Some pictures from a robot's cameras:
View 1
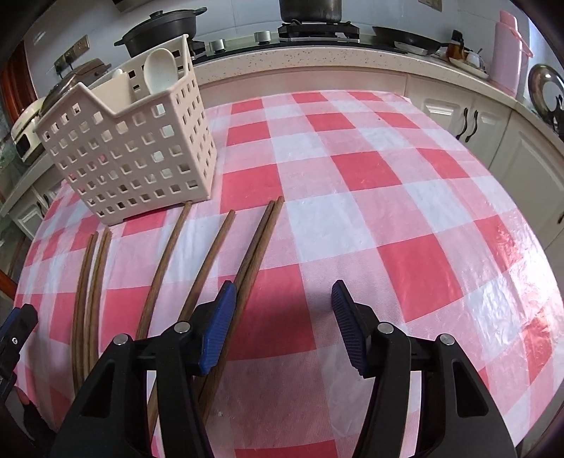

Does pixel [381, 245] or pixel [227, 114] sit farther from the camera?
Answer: Pixel [227, 114].
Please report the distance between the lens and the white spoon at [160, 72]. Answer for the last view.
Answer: 5.3 inches.
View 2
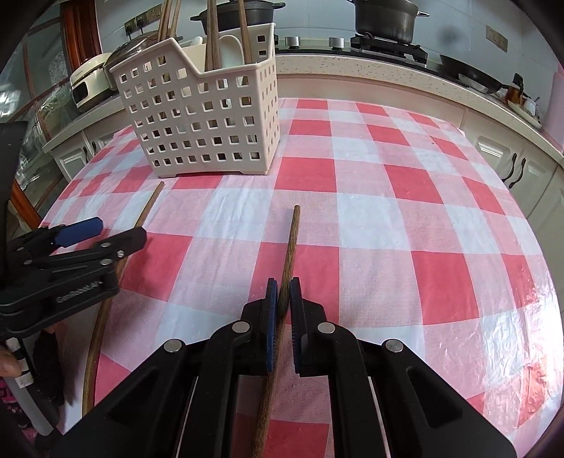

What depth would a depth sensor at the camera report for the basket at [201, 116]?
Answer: 6.3 inches.
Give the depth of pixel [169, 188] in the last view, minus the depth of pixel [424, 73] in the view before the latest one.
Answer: -3.9 inches.
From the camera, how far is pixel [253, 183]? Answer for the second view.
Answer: 7.9 inches.
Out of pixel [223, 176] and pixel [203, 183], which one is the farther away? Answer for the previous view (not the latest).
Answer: Pixel [223, 176].
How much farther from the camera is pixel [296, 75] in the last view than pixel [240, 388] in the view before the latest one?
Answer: 9.4 inches.
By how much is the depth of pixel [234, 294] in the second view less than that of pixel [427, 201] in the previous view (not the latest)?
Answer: 1.3 inches.
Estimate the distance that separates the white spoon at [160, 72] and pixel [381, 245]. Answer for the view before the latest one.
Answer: 9.5 inches.
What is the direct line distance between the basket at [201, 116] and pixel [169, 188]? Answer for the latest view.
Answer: 3.5 inches.
